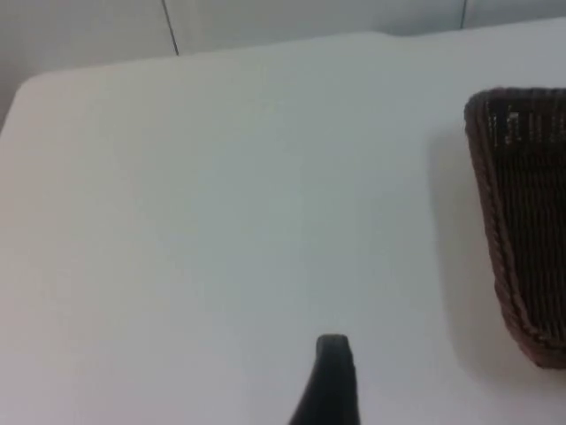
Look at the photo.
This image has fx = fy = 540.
Of point <13, 277> and point <354, 21>, the camera is closer to point <13, 277>.
Of point <461, 151> and point <153, 36>, the camera is closer to point <461, 151>.
The photo places point <104, 135> at a depth of sixty-five centimetres.
distance from point <278, 125> to point <354, 21> is roughly twenty-two centimetres
From the viewpoint of this photo, point <278, 125> is sixty-four centimetres away.
The direct distance between point <321, 167> and point <153, 36> works out to thirty-two centimetres.
The distance from the camera to point <321, 167> is fifty-eight centimetres.
The 3D distance between point <461, 151> and point <104, 135> comes to forty-one centimetres.
